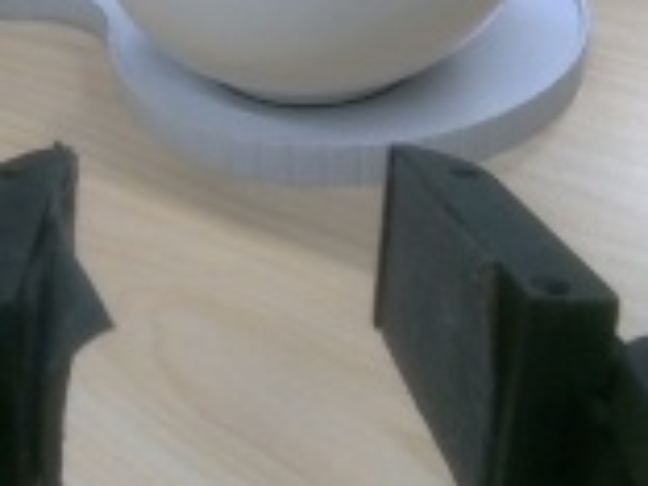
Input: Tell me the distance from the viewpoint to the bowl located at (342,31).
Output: 9.4 inches
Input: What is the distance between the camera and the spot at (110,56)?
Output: 12.5 inches
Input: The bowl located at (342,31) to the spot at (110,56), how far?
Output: 4.5 inches
